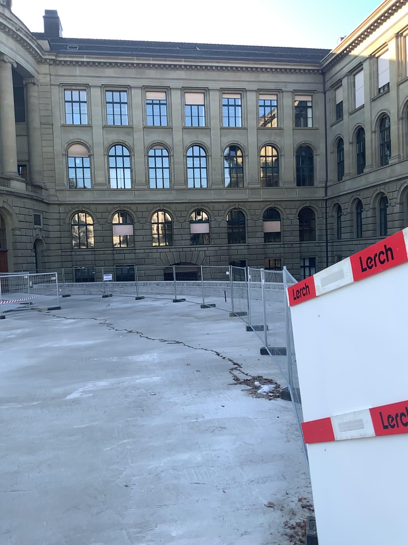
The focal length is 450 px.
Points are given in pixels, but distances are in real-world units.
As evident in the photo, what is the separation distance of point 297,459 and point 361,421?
2613 mm

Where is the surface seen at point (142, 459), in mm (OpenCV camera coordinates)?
(-670, 2129, 4984)

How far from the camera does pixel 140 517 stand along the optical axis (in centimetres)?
400

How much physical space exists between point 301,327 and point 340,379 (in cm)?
58

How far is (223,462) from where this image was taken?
16.0 ft

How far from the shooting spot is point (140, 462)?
16.2 feet

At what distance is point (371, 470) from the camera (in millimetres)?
2477

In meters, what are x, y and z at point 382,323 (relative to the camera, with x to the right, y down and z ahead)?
(0.94, 0.30, 2.36)

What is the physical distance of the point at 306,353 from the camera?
3307 millimetres

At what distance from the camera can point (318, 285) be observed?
2969mm

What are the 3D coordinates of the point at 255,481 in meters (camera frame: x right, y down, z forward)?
(0.52, 2.13, 4.49)

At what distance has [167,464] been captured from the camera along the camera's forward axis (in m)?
4.87

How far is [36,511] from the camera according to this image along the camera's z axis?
4.12 m

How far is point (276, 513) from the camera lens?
3984 millimetres
